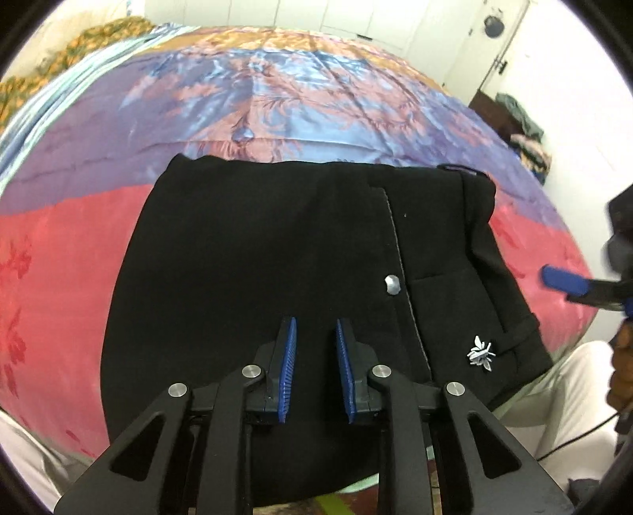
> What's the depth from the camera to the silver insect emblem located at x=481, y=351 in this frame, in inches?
5.6 in
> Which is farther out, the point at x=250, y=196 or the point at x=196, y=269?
the point at x=250, y=196
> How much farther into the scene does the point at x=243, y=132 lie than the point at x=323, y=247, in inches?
3.5 in
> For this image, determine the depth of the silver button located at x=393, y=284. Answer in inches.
6.5 in
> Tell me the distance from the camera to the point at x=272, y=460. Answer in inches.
3.7 in
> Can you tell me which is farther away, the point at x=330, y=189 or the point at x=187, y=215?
the point at x=330, y=189
